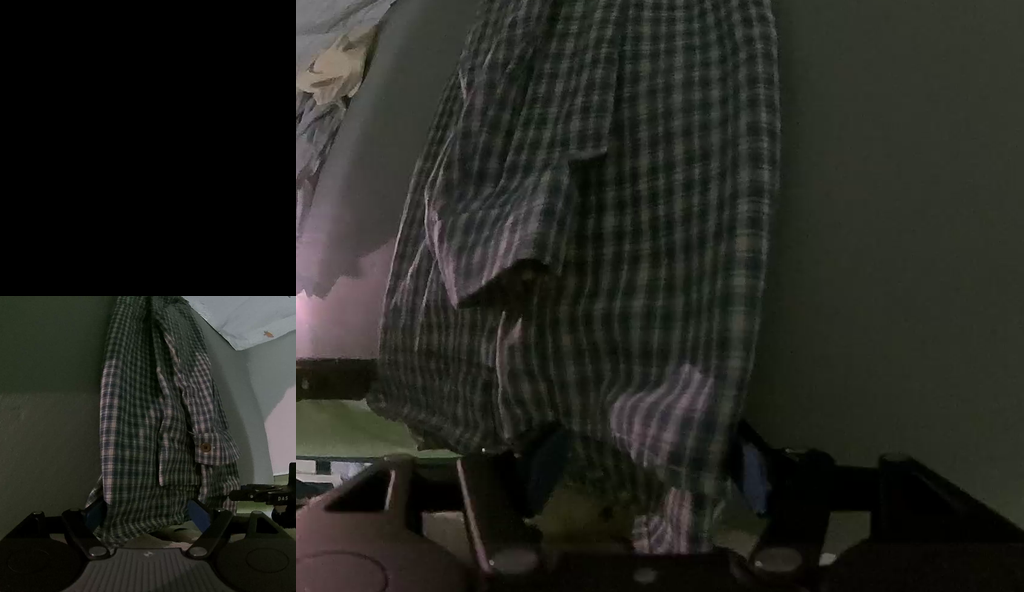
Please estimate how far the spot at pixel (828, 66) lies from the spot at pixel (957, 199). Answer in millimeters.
Around 96 mm
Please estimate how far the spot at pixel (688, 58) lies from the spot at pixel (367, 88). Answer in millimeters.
Around 661 mm
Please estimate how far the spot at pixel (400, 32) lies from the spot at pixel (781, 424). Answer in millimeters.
Around 828 mm
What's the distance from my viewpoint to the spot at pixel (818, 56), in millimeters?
Around 203 mm
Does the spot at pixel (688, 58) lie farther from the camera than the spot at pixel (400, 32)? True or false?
False
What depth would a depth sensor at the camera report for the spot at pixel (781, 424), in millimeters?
Around 178 mm
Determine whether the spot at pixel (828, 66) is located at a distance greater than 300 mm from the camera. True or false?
False
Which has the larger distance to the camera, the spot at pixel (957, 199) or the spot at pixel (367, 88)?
The spot at pixel (367, 88)
